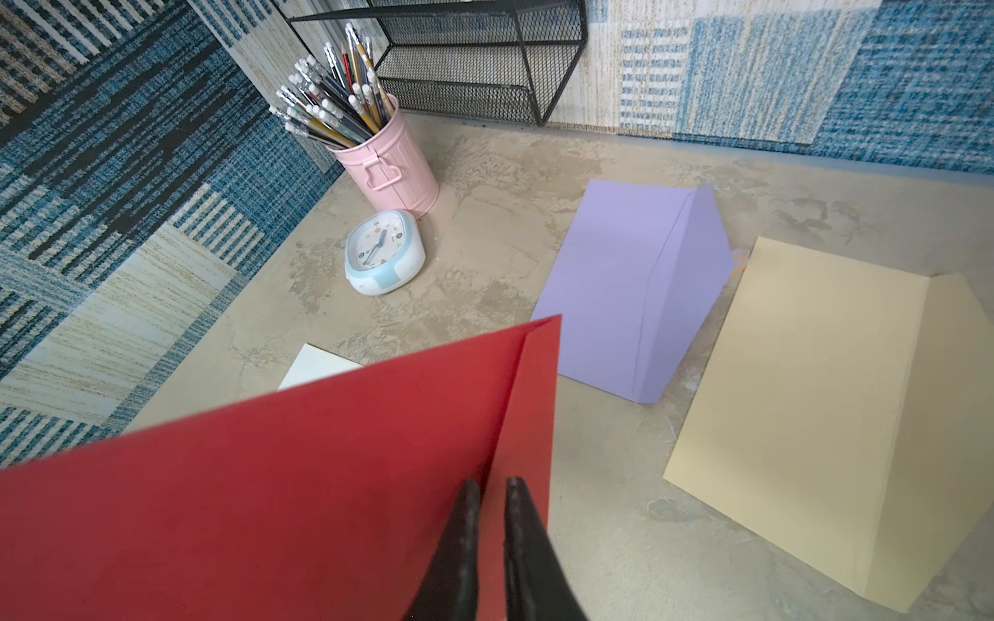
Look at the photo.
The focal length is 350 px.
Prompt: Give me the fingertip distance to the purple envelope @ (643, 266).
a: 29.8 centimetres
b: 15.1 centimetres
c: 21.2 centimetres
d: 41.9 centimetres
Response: a

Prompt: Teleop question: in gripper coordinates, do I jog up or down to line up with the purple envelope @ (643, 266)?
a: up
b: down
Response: b

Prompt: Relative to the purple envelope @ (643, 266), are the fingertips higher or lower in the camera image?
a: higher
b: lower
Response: b

